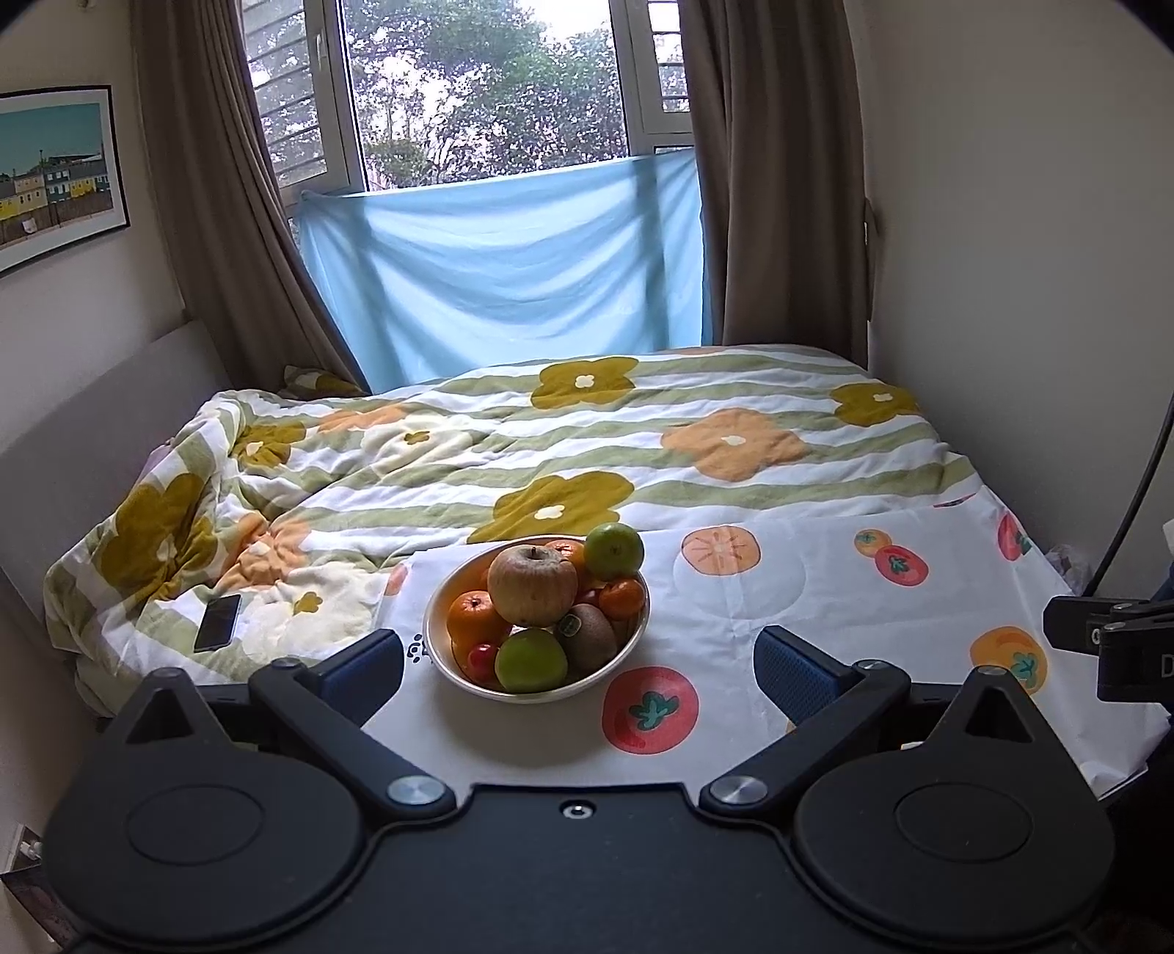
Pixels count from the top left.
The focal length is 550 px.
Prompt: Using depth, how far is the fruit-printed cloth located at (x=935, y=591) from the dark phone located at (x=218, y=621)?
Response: 104.3 cm.

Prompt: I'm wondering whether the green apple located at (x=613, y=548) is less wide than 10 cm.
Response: Yep.

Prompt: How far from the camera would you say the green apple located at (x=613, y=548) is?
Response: 45.8 cm.

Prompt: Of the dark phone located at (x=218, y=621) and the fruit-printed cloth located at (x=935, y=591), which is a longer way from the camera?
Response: The dark phone.

